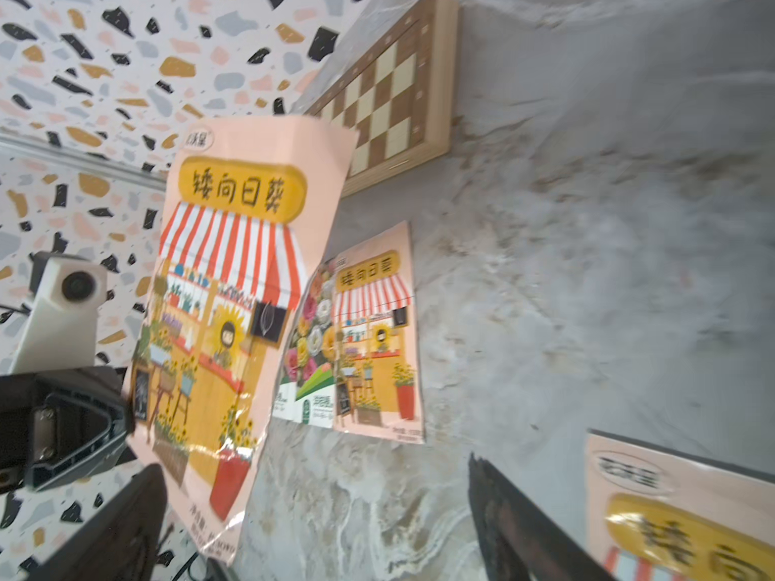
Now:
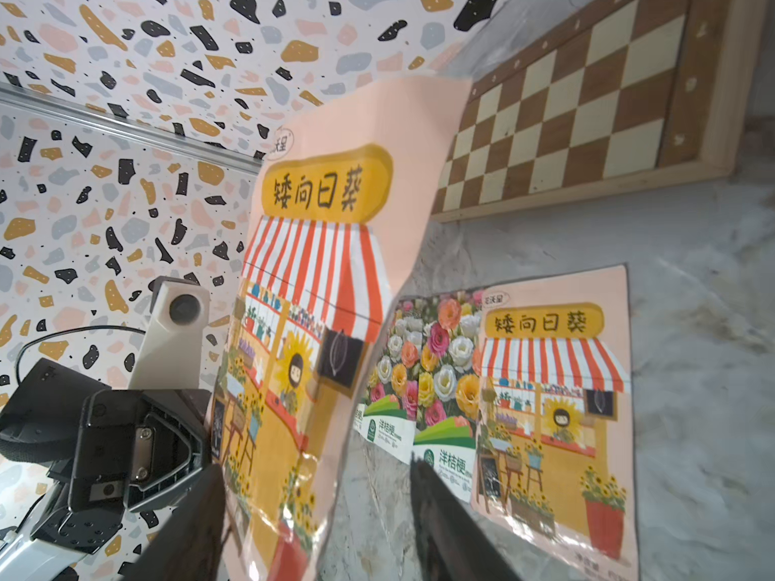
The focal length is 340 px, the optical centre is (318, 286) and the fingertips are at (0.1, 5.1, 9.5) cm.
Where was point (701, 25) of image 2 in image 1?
[422, 58]
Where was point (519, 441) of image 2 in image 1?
[359, 363]
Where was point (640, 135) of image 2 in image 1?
[400, 128]
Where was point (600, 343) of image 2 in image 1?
[398, 275]
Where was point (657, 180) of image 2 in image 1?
[415, 159]
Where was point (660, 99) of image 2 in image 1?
[407, 104]
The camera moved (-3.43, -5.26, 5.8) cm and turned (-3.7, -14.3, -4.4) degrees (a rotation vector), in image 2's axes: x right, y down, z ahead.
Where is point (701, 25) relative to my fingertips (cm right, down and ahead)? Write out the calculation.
In image 1: (422, 58)
Lens distortion: small
With the camera's turn undone = (422, 58) rotated by (3.7, 14.3, 4.4) degrees = (556, 5)
Disparity in x = 556 − 701 = -145 px
Pixels from centre = 556 − 318 = 238 px
Depth = (focal length × move right − pixels from centre × move ahead) / disparity = (340 × (-3.43) − 238 × 5.8) / (-145) = (-1166.2 − 1380.4) / (-145) = -2546.6 / (-145) = 17.6 cm
Right of the camera ≈ 20.0 cm
Down from the camera ≈ -12.7 cm
Offset = (right, down, depth) − fingertips = (20.0, -12.7, 17.6) − (0.1, 5.1, 9.5) = (19.9, -17.8, 8.1) cm
If I closed now, would that point be between the fingertips? no
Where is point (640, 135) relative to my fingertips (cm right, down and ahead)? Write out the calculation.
In image 1: (400, 128)
Lens distortion: small
With the camera's turn undone = (400, 128) rotated by (3.7, 14.3, 4.4) degrees = (518, 93)
Disparity in x = 518 − 640 = -122 px
Pixels from centre = 518 − 318 = 200 px
Depth = (focal length × move right − pixels from centre × move ahead) / disparity = (340 × (-3.43) − 200 × 5.8) / (-122) = (-1166.2 − 1160) / (-122) = -2326.2 / (-122) = 19.1 cm
Right of the camera ≈ 18.2 cm
Down from the camera ≈ -7.9 cm
Offset = (right, down, depth) − fingertips = (18.2, -7.9, 19.1) − (0.1, 5.1, 9.5) = (18.1, -13.0, 9.6) cm
If I closed now, would that point be between the fingertips? no
